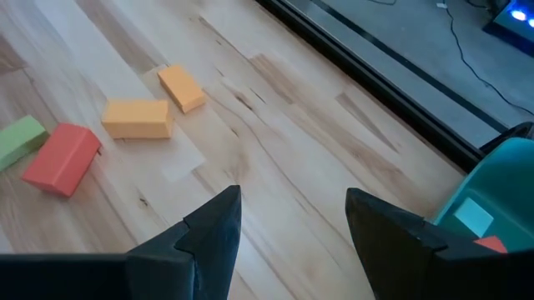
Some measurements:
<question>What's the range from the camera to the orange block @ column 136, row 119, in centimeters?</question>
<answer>26.8 cm</answer>
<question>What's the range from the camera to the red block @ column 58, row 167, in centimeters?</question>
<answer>23.4 cm</answer>
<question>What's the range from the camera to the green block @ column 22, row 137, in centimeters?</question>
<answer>25.9 cm</answer>
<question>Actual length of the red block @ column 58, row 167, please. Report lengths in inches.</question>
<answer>2.5 in</answer>
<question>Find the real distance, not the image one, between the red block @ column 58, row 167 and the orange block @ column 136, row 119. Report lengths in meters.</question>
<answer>0.077 m</answer>
